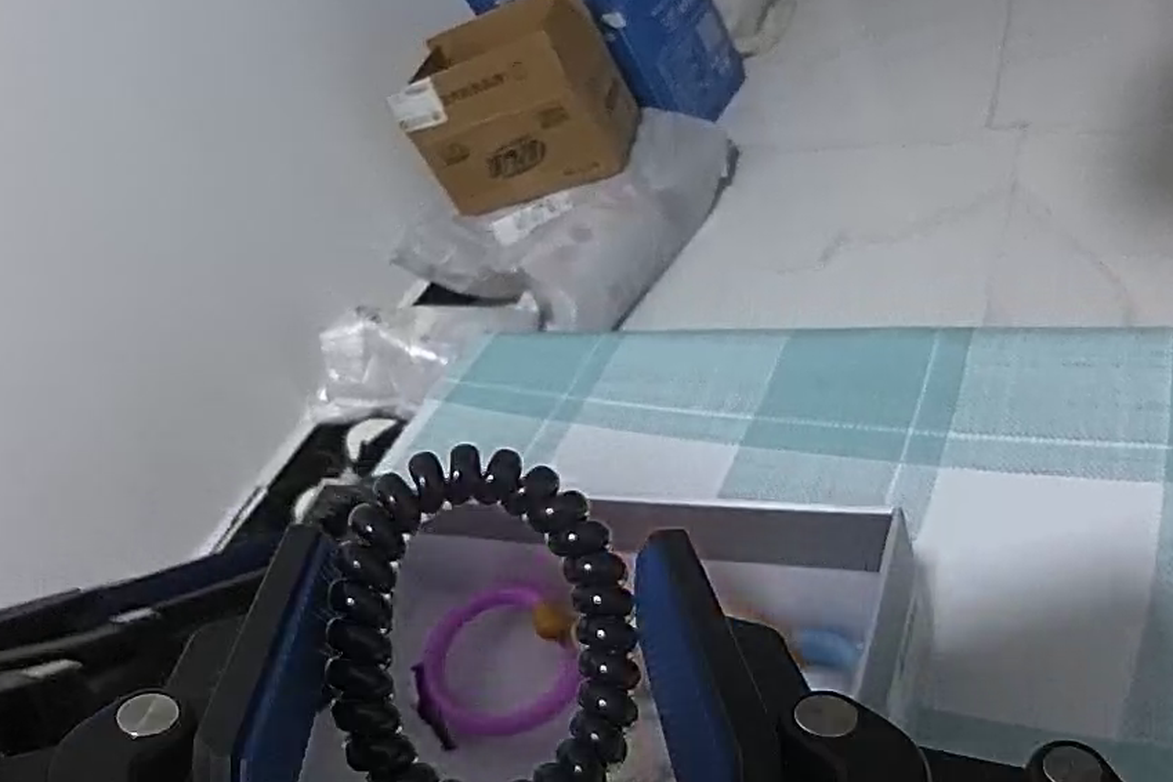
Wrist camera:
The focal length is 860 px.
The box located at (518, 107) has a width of 29 centimeters.
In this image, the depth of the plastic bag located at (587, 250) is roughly 103 centimeters.
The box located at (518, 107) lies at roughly 106 centimeters from the camera.
